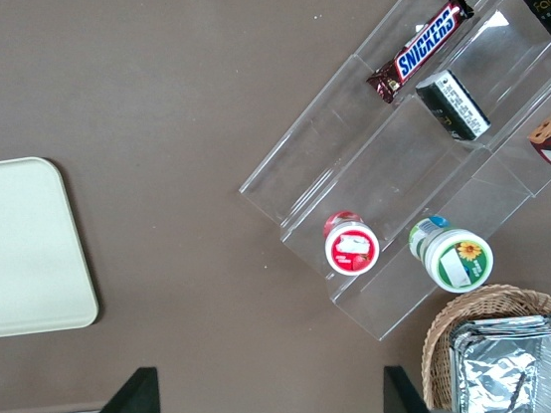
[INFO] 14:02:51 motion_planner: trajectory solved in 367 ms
<question>To center the gripper's aim on the spot at column 351, row 244, which vertical direction in the camera picture?</question>
<answer>up</answer>
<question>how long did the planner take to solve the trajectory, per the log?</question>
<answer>367 ms</answer>
<question>Approach-axis distance from fingertips to the spot at column 351, row 244, please.</question>
<answer>approximately 23.7 centimetres</answer>
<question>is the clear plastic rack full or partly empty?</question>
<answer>partly empty</answer>
<question>How far is it, along the gripper's heading, from the fingertips to the stand at column 402, row 147?</question>
<answer>approximately 31.2 centimetres</answer>
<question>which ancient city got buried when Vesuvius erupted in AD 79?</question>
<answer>Pompeii was buried by the eruption, along with nearby Herculaneum.</answer>
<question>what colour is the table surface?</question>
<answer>greyish brown</answer>
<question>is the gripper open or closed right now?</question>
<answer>It's open, with the two jaws well apart.</answer>
